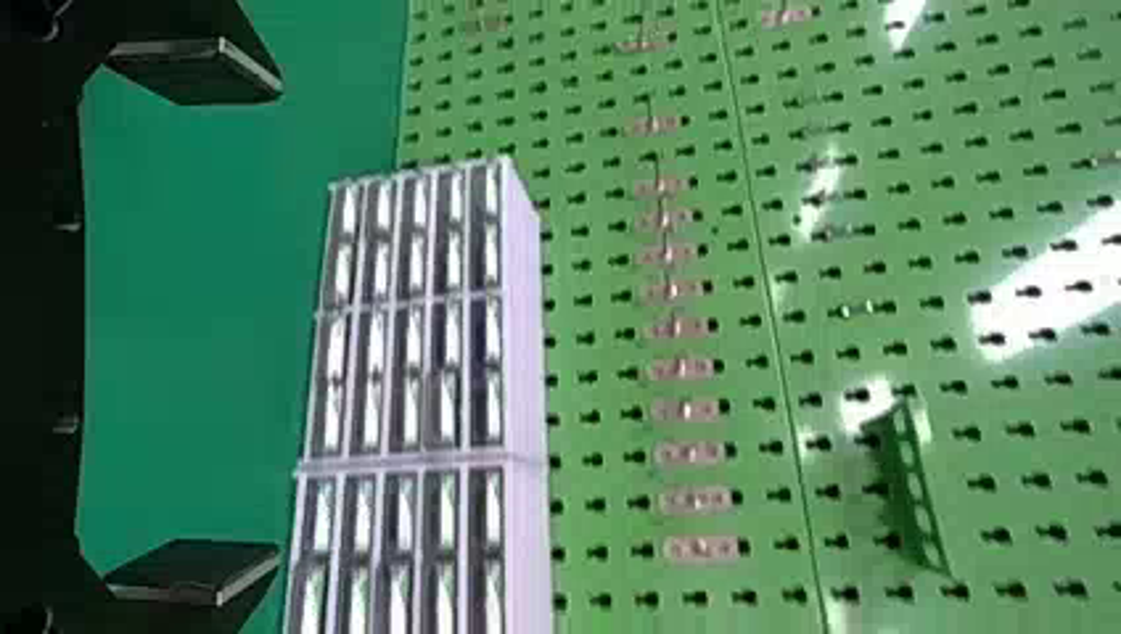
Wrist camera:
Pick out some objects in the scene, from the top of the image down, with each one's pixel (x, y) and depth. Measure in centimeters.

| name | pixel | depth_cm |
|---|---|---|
| green perforated pegboard | [834, 289] | 66.8 |
| white drawer organizer | [421, 490] | 52.8 |

